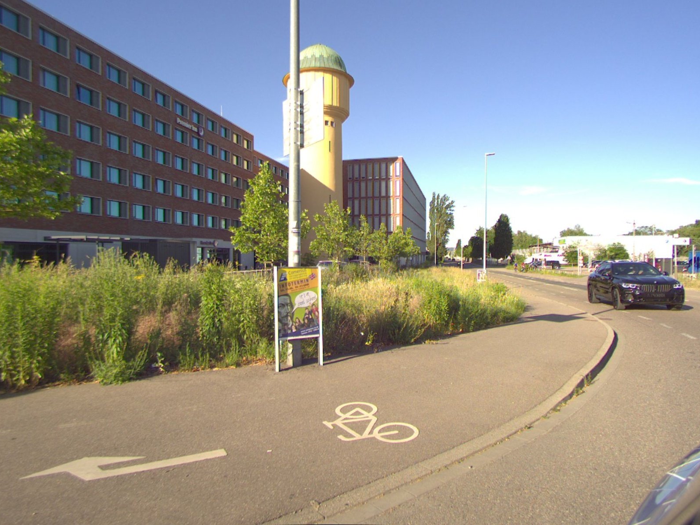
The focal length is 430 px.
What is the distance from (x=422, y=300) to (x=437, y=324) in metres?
0.66

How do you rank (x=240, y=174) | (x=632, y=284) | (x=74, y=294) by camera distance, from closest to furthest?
(x=74, y=294), (x=632, y=284), (x=240, y=174)

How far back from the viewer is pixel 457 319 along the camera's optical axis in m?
9.16

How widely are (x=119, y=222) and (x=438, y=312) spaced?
3915 centimetres

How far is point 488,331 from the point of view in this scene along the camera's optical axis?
864 cm

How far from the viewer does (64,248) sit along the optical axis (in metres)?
34.3

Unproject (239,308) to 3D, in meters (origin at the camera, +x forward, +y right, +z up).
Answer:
(6.15, -1.58, -0.63)

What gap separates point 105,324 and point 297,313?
2225mm

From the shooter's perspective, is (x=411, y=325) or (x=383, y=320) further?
(x=411, y=325)

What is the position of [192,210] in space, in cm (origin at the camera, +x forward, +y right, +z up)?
(5105, -1886, 602)

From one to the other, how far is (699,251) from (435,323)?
36.3 metres

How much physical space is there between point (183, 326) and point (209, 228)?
51648 mm

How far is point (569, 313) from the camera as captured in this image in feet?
42.4

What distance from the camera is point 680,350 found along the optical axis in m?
7.75

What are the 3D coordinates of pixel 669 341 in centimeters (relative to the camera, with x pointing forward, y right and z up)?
(875, 620, -147)

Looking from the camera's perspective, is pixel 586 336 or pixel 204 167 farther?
pixel 204 167

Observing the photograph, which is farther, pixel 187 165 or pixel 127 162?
pixel 187 165

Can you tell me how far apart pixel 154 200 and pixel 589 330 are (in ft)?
145

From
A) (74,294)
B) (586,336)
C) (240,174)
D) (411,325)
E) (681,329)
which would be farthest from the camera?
(240,174)

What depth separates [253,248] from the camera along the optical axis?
720 inches

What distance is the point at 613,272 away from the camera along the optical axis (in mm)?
17069

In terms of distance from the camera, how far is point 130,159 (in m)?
41.0

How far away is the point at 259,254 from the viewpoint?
63.3 feet
